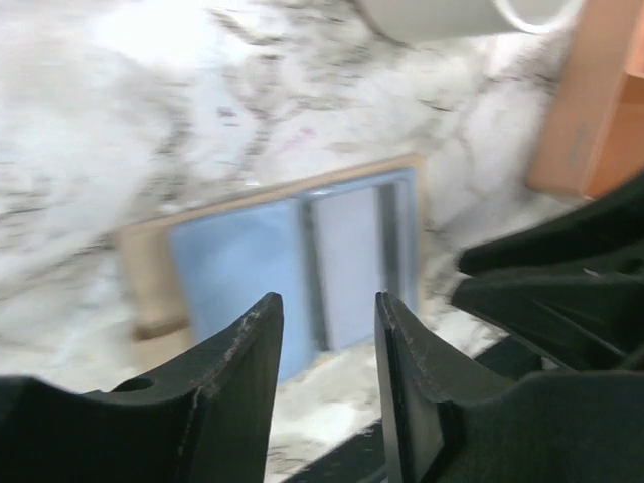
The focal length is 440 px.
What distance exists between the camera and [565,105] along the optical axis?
28.6 cm

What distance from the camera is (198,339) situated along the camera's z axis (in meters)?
0.20

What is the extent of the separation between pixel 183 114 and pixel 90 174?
4.1cm

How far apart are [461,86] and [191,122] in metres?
0.16

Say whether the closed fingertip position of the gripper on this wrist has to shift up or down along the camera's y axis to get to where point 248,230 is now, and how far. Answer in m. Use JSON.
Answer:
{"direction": "up", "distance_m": 0.025}

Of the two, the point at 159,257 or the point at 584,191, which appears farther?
the point at 584,191

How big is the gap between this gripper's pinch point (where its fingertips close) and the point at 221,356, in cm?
6.4

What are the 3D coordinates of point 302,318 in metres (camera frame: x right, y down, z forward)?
(-0.010, 0.039, 0.223)

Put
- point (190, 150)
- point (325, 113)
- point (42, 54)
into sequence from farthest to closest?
point (325, 113), point (190, 150), point (42, 54)

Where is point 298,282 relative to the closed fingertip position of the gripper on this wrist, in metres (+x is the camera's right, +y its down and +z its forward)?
(-0.015, -0.001, 0.067)

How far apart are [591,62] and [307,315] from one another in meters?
0.25

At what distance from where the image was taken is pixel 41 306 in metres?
0.17

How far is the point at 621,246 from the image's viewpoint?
0.19 metres

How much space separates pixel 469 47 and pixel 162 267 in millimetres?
202

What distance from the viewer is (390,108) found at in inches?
8.92

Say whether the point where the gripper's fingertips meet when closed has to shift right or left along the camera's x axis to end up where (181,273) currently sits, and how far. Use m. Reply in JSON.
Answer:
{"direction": "left", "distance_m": 0.062}

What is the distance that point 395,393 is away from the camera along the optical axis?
0.300ft

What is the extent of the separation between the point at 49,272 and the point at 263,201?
0.286 ft

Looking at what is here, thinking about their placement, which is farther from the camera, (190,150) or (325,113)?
(325,113)

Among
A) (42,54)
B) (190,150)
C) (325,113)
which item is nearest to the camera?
(42,54)

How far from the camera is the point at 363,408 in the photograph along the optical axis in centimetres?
27.8

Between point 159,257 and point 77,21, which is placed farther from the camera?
point 159,257

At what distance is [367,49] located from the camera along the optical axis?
0.21 meters

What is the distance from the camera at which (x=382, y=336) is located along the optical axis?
12.1 centimetres

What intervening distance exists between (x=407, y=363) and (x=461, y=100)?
0.684ft

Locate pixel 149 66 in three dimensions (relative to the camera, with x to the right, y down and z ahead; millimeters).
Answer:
(-64, -65, 166)

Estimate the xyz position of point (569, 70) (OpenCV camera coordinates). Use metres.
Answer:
(0.170, -0.117, 0.287)
